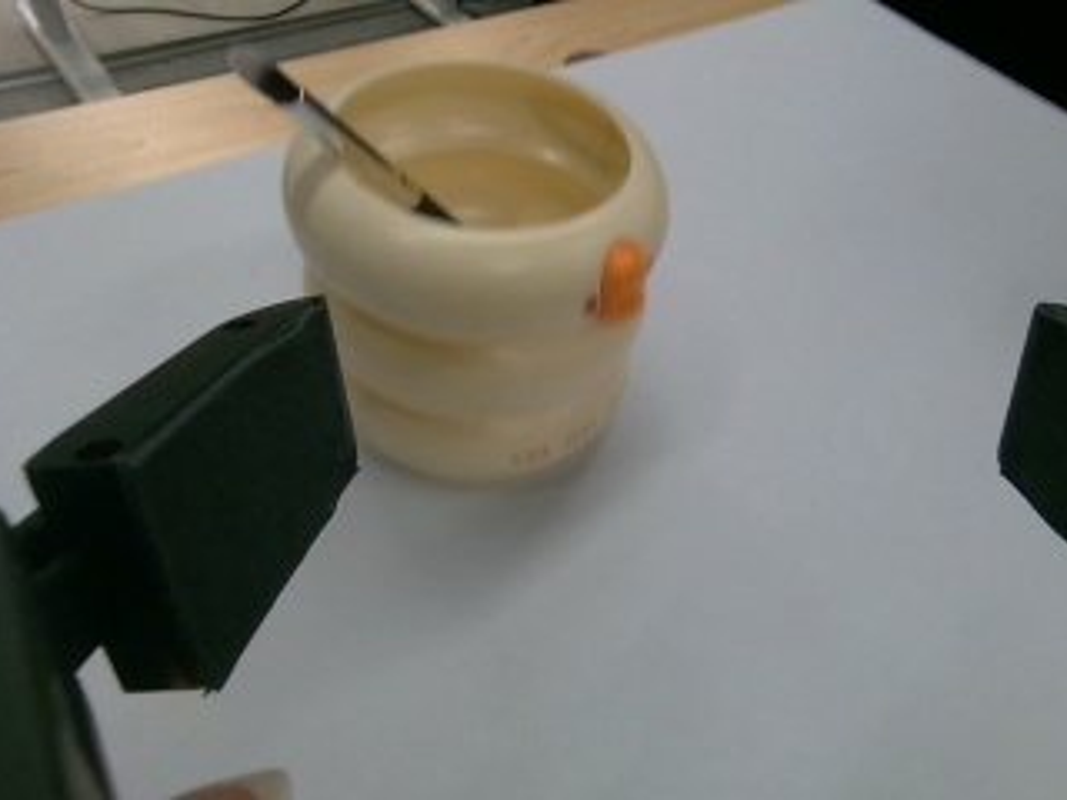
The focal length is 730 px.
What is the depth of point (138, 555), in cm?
6.1
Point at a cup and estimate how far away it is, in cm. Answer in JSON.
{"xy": [481, 281], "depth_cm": 16.7}
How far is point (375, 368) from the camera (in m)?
0.194
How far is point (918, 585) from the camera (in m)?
0.246
